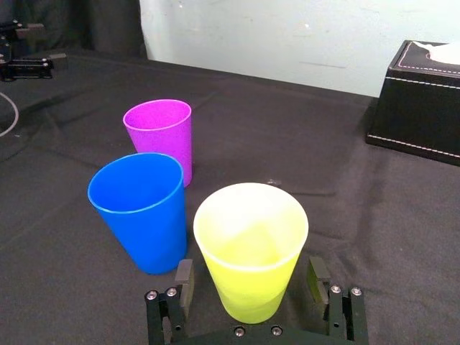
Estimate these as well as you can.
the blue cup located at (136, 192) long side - 0.089 meters
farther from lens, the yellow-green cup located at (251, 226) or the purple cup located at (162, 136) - the purple cup
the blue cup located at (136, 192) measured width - 0.057 meters
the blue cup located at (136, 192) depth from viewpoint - 0.230 meters
